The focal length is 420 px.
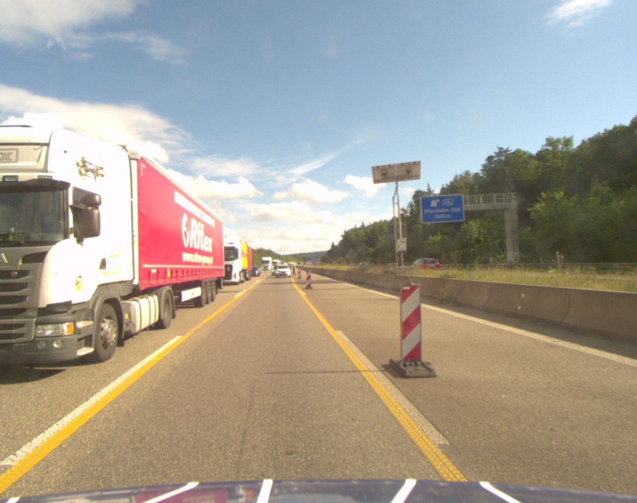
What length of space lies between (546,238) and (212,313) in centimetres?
4410

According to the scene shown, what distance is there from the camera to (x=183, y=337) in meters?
9.66

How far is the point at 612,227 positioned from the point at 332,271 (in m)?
27.4

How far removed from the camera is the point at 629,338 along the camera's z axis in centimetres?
814

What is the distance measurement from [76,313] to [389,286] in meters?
20.4

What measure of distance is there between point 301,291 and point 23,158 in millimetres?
19884

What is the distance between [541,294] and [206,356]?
8155 mm

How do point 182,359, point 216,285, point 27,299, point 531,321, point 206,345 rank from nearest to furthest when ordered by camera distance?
point 27,299 < point 182,359 < point 206,345 < point 531,321 < point 216,285

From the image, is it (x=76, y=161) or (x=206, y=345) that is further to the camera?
(x=206, y=345)

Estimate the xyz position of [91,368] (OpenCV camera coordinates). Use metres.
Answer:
(-3.59, 1.83, 6.17)

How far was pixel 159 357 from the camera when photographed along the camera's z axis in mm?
7557

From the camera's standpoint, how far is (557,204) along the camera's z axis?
46.2m

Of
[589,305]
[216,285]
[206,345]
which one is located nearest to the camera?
[206,345]

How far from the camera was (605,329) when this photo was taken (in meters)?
8.72

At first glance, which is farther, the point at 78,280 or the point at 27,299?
the point at 78,280

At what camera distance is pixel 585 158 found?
81.9m

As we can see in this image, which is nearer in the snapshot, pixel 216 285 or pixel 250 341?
pixel 250 341

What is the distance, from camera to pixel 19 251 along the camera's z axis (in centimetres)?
530

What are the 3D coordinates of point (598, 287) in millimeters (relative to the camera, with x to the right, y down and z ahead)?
(6106, 832, 10246)

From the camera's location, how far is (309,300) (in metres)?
18.8

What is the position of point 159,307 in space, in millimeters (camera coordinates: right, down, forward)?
(-3871, 1352, 9712)

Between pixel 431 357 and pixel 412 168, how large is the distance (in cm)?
1952

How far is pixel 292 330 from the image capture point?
34.5 ft
